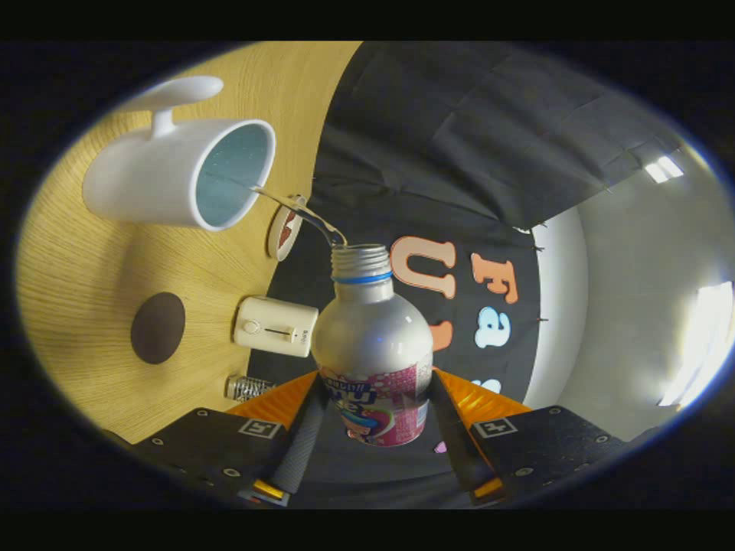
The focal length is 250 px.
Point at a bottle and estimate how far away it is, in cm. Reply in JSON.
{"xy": [370, 337], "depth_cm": 10.5}
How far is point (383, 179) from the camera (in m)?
0.870
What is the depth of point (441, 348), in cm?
87.7
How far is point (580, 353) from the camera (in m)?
1.445
